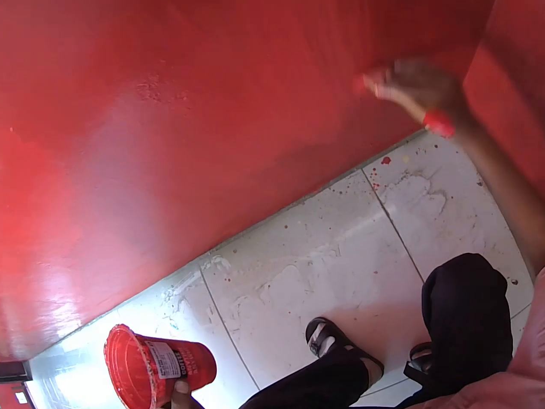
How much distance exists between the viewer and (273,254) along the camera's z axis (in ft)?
2.48

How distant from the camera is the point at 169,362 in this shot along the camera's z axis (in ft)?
0.66

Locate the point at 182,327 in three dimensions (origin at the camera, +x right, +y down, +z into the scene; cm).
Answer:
(-34.1, 43.8, 84.6)

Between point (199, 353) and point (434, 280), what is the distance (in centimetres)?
35.2

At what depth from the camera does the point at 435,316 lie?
1.092 ft

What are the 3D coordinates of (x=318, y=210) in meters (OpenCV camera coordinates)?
(0.127, 0.016, 0.722)

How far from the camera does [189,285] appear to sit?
2.813ft

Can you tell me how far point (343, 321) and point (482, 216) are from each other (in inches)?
18.56

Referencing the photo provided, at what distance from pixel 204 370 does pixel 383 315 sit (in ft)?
1.76

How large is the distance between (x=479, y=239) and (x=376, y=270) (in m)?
0.30

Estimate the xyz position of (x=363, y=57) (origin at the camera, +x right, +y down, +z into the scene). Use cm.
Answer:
(11.0, -19.1, 28.9)

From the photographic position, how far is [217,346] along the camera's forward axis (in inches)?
30.64

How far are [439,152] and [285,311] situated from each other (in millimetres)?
622

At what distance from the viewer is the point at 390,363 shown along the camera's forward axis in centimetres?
57.1

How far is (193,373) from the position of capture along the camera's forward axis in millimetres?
218

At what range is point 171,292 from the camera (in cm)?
88.8

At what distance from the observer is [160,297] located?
0.90 metres
